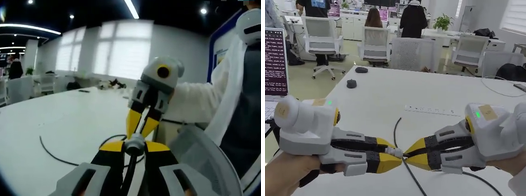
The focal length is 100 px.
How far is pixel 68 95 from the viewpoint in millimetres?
1030

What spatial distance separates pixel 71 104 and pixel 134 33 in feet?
8.010

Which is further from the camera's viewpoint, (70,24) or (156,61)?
(70,24)

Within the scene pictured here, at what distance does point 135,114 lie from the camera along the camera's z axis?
0.164 m

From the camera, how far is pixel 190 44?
6.437ft

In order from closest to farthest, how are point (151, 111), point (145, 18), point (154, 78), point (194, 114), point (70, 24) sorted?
point (151, 111), point (154, 78), point (194, 114), point (145, 18), point (70, 24)

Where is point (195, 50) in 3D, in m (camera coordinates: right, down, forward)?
(1.691, -1.249, 1.970)

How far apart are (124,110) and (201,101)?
2.262ft

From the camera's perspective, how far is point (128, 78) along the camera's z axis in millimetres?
2581

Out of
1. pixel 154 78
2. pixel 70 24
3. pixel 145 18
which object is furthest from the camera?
pixel 70 24

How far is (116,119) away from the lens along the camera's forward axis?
691 millimetres

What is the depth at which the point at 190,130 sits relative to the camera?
23.9 centimetres

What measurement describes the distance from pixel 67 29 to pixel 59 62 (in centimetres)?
145.4

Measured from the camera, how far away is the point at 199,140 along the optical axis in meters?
0.192

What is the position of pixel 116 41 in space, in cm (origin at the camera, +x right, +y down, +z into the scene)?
(-39.9, -158.1, 244.5)

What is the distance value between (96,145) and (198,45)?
2.974 meters

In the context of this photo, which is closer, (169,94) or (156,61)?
(156,61)

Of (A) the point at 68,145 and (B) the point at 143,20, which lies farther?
(B) the point at 143,20

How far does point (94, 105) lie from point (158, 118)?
0.823 m

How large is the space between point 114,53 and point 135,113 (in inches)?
106.96

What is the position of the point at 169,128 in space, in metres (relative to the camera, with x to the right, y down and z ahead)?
(0.968, 0.767, 2.250)

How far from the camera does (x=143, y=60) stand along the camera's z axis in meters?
2.392

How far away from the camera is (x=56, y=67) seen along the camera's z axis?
3178 mm
